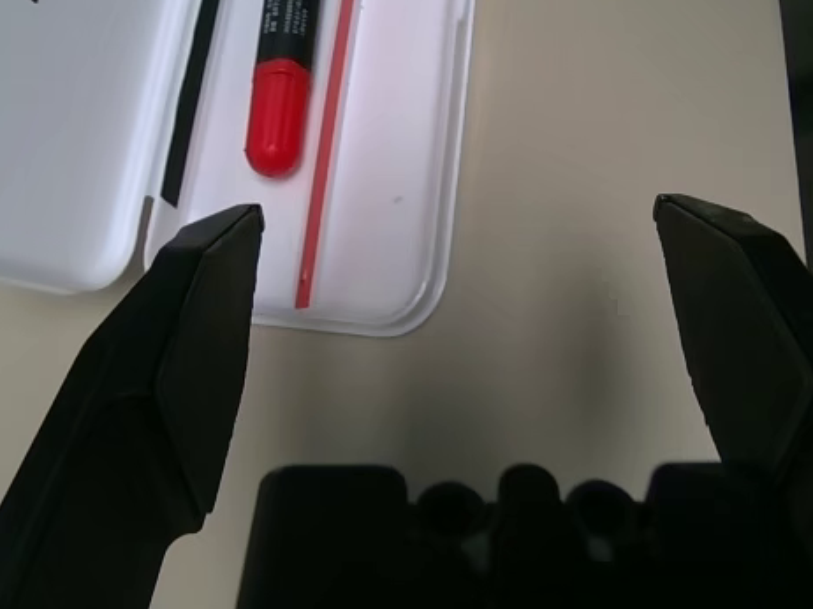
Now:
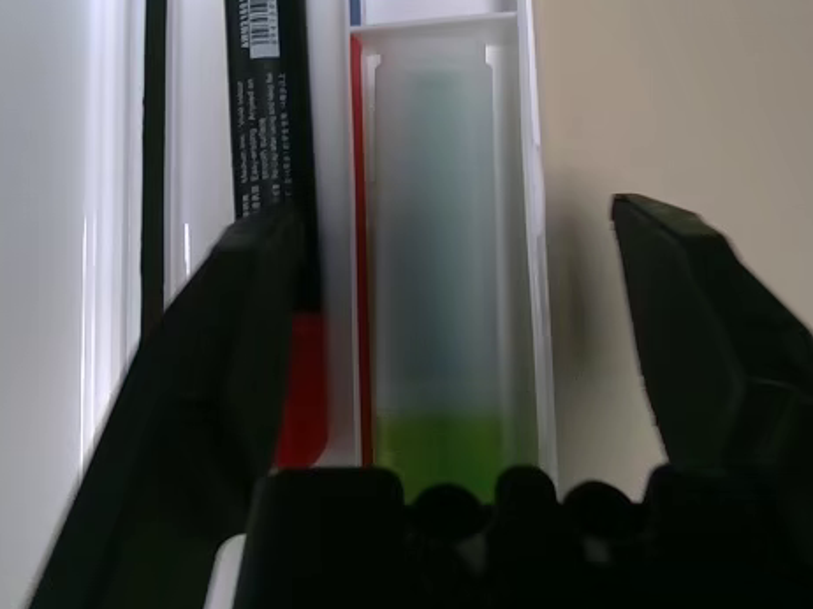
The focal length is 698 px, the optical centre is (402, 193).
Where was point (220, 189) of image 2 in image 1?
out of view
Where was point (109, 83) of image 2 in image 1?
out of view
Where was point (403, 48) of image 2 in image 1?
out of view
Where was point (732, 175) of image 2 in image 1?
[609, 6]
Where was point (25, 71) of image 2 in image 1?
out of view
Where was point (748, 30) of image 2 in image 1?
out of view
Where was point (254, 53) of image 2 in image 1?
out of view
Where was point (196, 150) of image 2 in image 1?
out of view
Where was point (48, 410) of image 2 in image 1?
[117, 99]
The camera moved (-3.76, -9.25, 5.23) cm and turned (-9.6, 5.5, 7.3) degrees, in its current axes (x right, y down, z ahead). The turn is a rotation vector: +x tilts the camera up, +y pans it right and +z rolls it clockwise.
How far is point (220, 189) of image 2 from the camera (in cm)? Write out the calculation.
In image 1: out of view, so can't triangulate
Depth ≈ 15.8 cm
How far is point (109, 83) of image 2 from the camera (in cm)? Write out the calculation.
In image 1: out of view, so can't triangulate
Depth ≈ 15.5 cm
